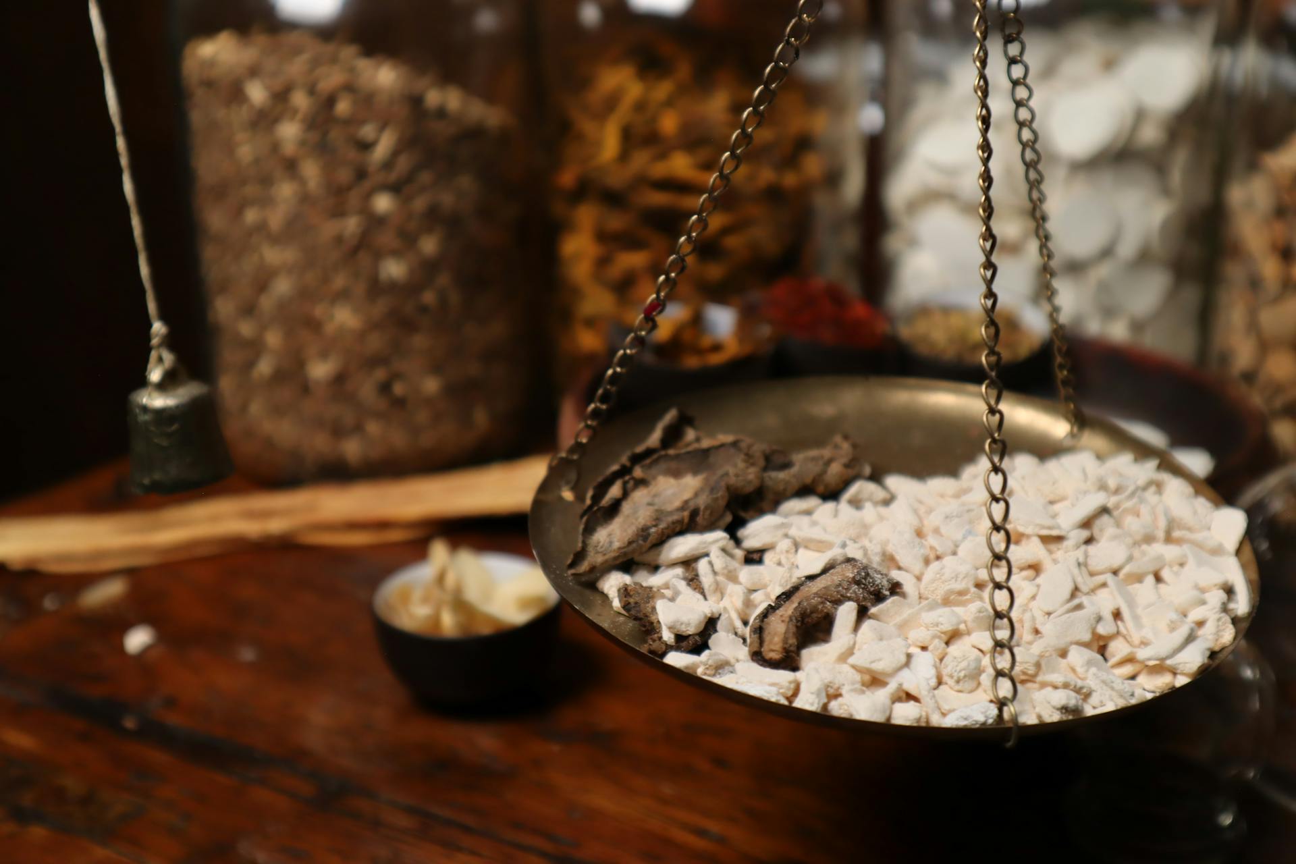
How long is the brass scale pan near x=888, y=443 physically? 23 cm
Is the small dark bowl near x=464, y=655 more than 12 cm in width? no
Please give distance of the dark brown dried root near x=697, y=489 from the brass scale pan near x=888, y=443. 9 cm
